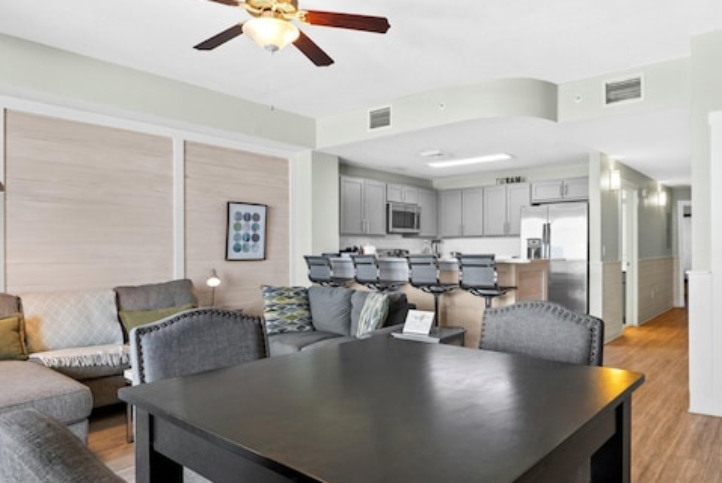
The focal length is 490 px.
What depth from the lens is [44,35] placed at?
12.0 feet

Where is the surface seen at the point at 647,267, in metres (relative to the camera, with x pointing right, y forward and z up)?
(4.40, 7.24, -0.41)

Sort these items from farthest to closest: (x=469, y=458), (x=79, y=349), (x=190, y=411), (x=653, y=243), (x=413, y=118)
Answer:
(x=653, y=243), (x=413, y=118), (x=79, y=349), (x=190, y=411), (x=469, y=458)

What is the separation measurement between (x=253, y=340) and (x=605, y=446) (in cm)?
135

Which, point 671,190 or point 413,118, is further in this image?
point 671,190

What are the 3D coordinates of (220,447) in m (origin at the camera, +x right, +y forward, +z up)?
(-0.28, 1.02, -0.42)

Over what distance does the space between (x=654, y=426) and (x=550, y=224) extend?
12.4ft

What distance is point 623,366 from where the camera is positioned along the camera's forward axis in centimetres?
453

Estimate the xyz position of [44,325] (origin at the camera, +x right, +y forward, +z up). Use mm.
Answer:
(-2269, 3722, -610)

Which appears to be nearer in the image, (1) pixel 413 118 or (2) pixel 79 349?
(2) pixel 79 349

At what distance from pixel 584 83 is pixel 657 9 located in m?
1.25

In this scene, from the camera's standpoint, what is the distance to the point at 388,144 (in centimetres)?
545

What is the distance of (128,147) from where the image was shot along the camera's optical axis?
4563mm

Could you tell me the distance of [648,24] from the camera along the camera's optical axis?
10.5 ft

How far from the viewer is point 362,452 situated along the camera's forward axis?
2.96 ft

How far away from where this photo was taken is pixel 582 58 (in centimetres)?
377

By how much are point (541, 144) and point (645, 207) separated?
10.5 ft

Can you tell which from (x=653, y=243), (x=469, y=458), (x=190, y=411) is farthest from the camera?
(x=653, y=243)

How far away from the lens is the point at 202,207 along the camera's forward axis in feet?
16.6

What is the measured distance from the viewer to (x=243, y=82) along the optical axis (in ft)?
14.9

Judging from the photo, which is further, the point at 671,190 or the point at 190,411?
the point at 671,190

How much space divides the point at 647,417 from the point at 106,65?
4805 mm

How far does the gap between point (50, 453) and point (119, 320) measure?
12.3 ft
